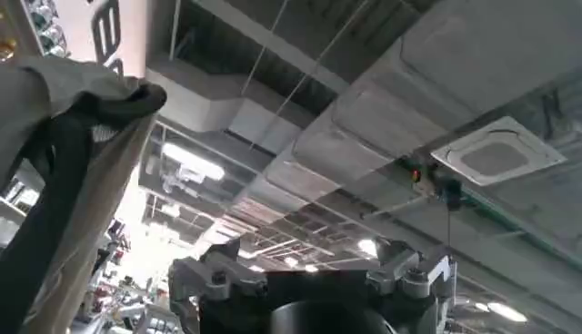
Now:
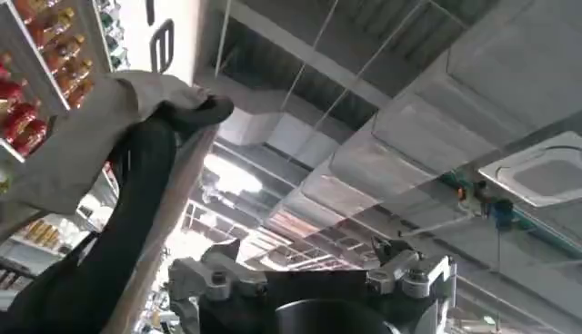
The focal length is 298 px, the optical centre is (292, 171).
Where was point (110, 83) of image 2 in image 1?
[16, 72]
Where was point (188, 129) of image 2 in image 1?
[119, 121]
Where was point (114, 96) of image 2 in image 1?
[20, 87]
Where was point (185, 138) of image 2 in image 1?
[117, 130]
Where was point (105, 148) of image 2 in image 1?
[12, 145]
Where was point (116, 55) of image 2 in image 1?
[47, 36]
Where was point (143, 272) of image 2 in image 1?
[72, 274]
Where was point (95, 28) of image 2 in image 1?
[16, 4]
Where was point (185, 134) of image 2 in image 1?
[117, 126]
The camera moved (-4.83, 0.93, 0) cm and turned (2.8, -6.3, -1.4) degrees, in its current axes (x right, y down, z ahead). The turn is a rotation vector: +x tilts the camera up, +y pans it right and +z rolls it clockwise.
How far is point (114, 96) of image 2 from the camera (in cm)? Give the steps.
In image 1: (20, 87)
Lens distortion: small
Without the rotation = (20, 87) rotated by (-2.8, 6.3, 1.4) degrees = (79, 103)
Shift in x = 79 - 114 = -35 px
Pixels from centre = 79 - 292 = -213 px
Depth = (focal length * move right - pixels from centre * move ahead) / shift = (298 * (-4.83) - (-213) * 0) / (-35) = (-1439.34 - 0) / (-35) = -1439.34 / (-35) = 41.1 cm
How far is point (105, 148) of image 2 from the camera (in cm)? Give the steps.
In image 1: (12, 145)
Lens distortion: small
Without the rotation = (12, 145) rotated by (-2.8, 6.3, 1.4) degrees = (69, 155)
Shift in x = 69 - 105 = -36 px
Pixels from centre = 69 - 292 = -223 px
Depth = (focal length * move right - pixels from centre * move ahead) / shift = (298 * (-4.83) - (-223) * 0) / (-36) = (-1439.34 - 0) / (-36) = -1439.34 / (-36) = 40.0 cm
